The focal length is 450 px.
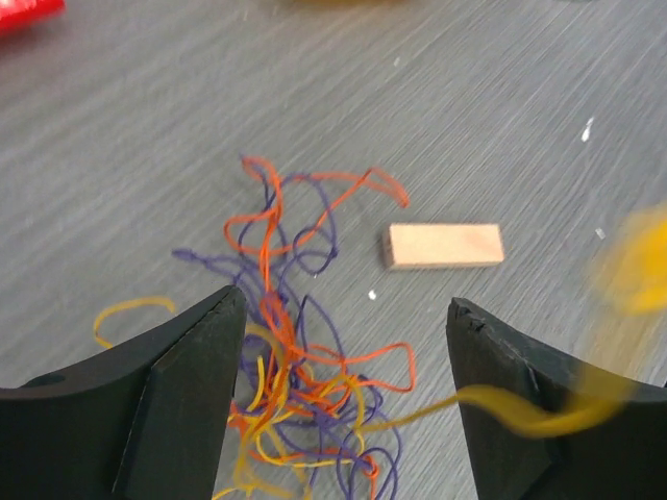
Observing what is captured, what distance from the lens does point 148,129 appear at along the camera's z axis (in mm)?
263

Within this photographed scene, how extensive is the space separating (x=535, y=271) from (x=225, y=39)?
10.05 inches

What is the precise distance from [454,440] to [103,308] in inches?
7.88

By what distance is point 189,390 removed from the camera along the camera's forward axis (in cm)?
10.1

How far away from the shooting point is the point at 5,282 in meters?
0.222

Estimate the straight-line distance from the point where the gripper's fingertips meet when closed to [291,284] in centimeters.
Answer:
10.9

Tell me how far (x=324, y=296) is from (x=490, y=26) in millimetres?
266

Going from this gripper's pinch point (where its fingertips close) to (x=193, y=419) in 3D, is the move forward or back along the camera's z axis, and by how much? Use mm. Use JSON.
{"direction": "back", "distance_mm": 45}

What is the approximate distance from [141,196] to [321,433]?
16.0cm

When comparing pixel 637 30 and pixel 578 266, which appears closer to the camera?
pixel 578 266

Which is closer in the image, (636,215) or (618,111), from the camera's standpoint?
(636,215)

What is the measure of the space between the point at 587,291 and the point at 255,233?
0.227 m

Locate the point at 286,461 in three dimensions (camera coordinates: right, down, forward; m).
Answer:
(-0.024, 0.107, 0.227)

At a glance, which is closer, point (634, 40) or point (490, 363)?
point (490, 363)

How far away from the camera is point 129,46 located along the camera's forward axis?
27.6cm

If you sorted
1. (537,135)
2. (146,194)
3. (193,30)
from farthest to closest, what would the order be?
(537,135) → (193,30) → (146,194)

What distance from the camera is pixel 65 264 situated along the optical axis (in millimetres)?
231

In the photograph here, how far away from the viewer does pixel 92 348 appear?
0.731 ft

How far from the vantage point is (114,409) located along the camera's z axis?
0.228 ft

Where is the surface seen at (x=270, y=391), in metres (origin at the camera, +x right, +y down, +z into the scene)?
(-0.032, 0.073, 0.235)

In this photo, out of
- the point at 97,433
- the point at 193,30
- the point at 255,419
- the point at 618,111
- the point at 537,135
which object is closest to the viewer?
the point at 97,433

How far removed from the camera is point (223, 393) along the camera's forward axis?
12.7 cm

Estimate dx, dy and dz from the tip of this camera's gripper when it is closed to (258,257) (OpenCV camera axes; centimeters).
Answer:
(-4.5, -1.4, 10.6)

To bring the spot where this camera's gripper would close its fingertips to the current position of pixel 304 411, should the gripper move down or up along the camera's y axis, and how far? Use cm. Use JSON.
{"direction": "down", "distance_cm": 6.6}

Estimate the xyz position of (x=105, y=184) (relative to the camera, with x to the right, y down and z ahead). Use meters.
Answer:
(-0.122, -0.035, 0.248)

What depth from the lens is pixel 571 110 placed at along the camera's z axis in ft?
1.157

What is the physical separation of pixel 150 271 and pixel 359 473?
0.498 feet
